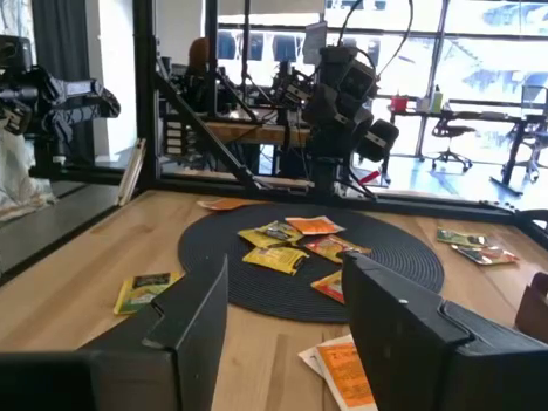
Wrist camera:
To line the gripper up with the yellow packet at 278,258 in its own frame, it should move 1.8 centimeters to the right and 19.3 centimeters down.
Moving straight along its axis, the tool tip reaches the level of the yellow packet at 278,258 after 37.1 centimeters.
